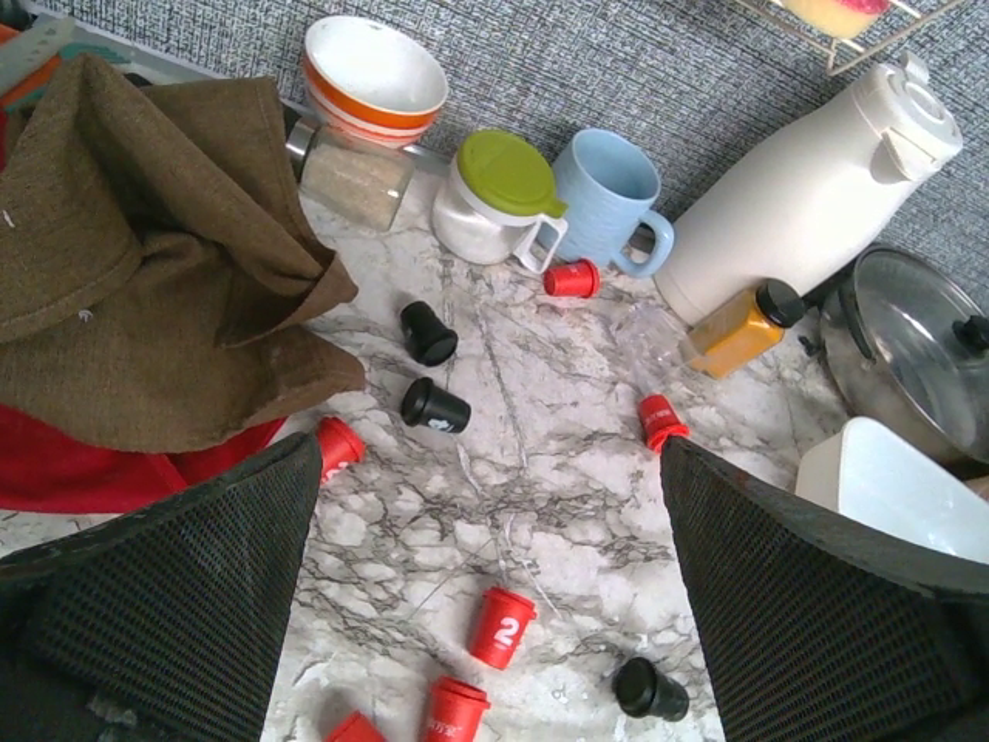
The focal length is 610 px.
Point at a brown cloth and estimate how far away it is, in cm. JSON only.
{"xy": [166, 266], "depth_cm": 33.5}
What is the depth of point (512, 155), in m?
0.488
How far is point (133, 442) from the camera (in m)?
0.329
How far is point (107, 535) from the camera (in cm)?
8.5
